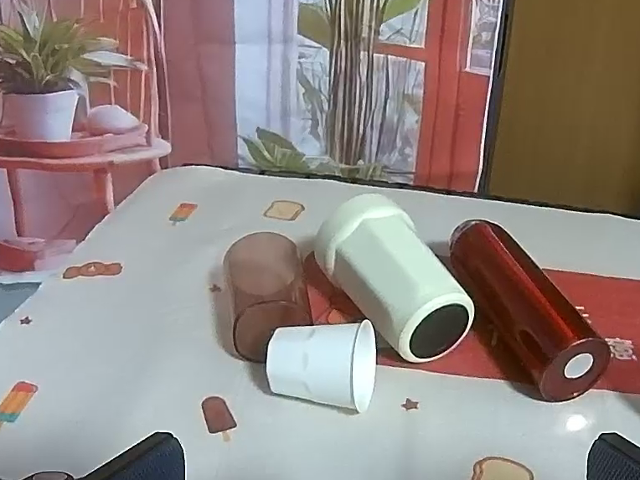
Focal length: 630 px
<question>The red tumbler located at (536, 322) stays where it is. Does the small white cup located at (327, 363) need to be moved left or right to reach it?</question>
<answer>right</answer>
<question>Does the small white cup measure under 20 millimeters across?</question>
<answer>nope</answer>
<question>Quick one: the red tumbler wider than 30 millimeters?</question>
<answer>yep</answer>
